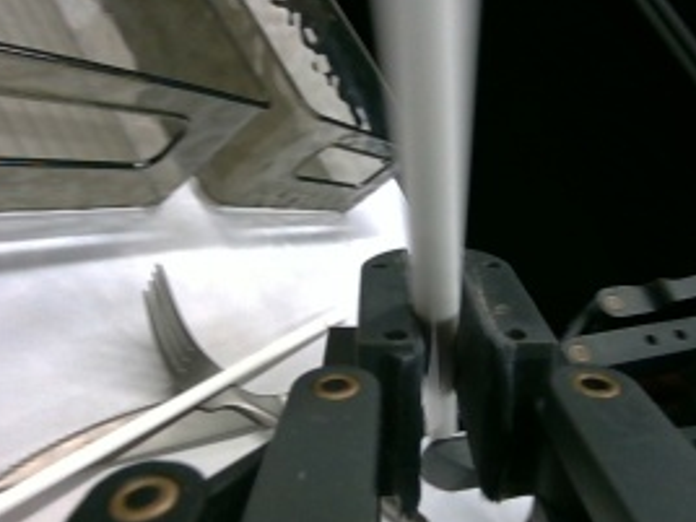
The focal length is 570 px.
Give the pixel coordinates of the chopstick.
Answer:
(427, 102)

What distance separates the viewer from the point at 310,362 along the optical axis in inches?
11.48

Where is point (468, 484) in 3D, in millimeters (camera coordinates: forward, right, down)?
(133, 29, 53)

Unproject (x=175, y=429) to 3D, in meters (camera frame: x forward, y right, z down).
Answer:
(0.209, -0.062, 0.061)

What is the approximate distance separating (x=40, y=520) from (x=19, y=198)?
10.5cm

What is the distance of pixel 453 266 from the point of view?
84 mm

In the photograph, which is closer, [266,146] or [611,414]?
[611,414]

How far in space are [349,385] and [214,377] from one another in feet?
0.563

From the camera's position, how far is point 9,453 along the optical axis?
0.166 metres

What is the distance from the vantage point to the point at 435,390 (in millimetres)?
102

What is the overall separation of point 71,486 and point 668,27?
1.110 meters

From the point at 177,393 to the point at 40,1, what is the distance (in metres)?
0.209

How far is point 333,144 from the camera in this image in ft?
0.980

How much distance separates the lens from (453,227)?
0.079 meters

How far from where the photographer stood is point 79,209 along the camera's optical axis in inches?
9.08

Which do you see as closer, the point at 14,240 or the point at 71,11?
the point at 14,240

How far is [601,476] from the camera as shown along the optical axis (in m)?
0.054

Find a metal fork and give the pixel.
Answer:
[177, 336]

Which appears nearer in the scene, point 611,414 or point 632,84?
point 611,414
